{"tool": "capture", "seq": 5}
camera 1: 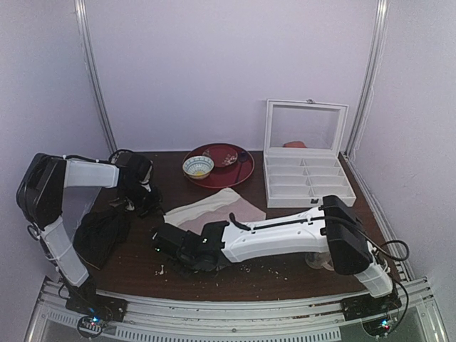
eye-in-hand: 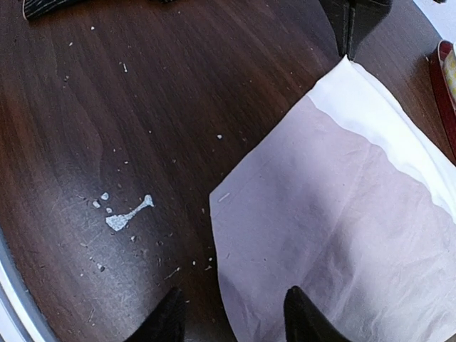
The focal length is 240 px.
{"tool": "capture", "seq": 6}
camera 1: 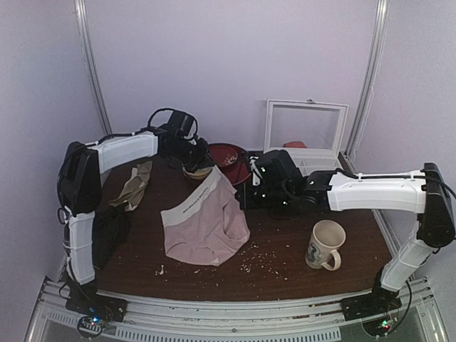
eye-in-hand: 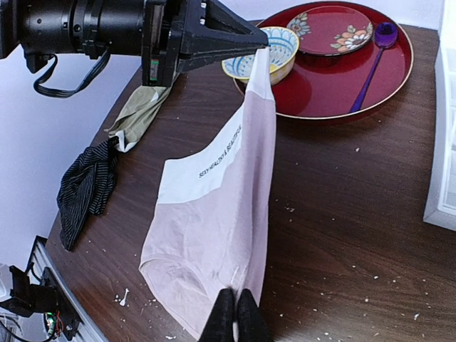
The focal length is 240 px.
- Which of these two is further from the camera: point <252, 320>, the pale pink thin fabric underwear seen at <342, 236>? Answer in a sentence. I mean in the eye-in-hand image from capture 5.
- My answer is the pale pink thin fabric underwear seen at <342, 236>.
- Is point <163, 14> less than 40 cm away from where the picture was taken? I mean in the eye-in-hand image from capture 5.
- yep
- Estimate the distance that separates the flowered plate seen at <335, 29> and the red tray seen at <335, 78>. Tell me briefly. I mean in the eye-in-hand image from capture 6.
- Estimated: 12.1 cm.
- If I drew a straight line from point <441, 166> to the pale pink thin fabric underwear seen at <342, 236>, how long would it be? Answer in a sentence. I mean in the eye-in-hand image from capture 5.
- I get 17.8 cm.
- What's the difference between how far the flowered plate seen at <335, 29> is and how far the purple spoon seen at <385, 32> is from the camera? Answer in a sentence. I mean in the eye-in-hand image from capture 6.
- It's 6.1 cm farther away.
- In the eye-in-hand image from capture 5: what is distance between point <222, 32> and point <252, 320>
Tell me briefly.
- 21.2 cm
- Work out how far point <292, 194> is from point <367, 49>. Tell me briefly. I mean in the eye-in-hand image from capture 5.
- Around 19.1 cm, point to point.
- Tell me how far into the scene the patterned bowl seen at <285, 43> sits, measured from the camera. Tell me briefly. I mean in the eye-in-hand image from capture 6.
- Estimated at 34.1 cm.
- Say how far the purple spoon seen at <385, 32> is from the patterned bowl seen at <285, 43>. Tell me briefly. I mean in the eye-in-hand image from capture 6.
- Straight line: 16.9 cm.
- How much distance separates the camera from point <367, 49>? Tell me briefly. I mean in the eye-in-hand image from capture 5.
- Estimated at 21.4 cm.
